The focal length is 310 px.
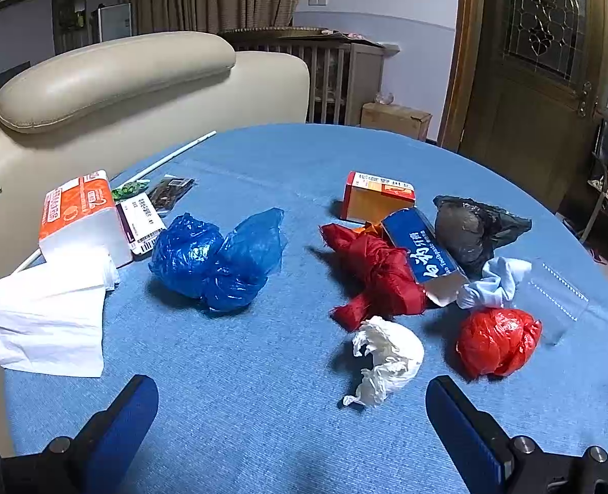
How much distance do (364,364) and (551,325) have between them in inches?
8.91

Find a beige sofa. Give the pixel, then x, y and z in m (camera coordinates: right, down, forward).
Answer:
(107, 85), at (-0.311, -0.277, 0.390)

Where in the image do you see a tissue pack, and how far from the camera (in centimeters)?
[82, 216], 23.9 centimeters

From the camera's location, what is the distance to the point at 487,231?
24.9 cm

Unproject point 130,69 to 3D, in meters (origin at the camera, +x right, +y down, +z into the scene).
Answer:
(-0.285, -0.315, 0.413)

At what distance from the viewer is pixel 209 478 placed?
0.143m

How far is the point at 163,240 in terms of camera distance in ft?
0.770

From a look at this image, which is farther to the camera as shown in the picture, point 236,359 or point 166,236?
point 166,236

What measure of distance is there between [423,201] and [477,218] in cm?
20.1

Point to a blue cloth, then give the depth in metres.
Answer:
[271, 448], 0.164 metres

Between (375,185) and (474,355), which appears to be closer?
(474,355)

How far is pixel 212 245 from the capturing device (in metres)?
0.238

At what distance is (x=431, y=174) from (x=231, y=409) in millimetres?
501

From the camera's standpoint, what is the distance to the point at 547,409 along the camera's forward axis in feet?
0.587

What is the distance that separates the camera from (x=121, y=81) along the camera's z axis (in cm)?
40.8

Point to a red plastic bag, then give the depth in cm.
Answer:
[498,341], 19.5 cm

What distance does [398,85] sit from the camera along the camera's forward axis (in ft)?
7.446

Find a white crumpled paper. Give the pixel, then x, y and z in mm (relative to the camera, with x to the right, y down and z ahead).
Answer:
(385,359), at (52, 68, 181)

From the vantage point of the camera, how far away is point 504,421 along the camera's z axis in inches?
6.91

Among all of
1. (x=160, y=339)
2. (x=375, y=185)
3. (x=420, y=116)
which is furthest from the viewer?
(x=420, y=116)

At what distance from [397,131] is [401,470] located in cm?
223.1

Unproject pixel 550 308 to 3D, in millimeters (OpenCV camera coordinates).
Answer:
(249, 51, 239)

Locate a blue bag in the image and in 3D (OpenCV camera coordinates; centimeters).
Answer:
[217, 259], at (-6.7, 0.9, 23.9)
